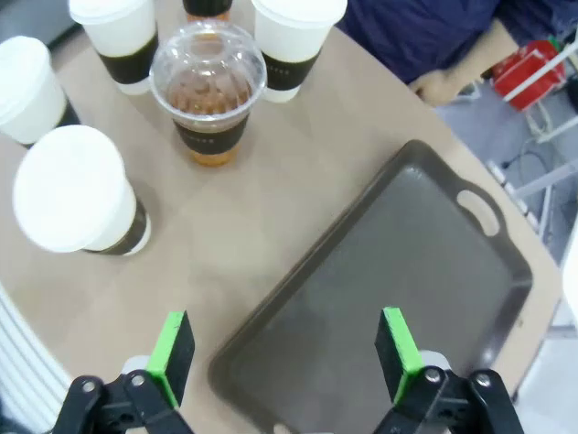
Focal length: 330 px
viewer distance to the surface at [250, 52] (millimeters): 227
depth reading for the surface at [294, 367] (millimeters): 336
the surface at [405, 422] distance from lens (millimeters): 71
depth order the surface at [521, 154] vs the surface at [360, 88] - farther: surface at [521, 154]
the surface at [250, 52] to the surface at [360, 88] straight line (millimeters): 252
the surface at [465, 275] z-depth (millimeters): 400
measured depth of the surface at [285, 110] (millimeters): 405
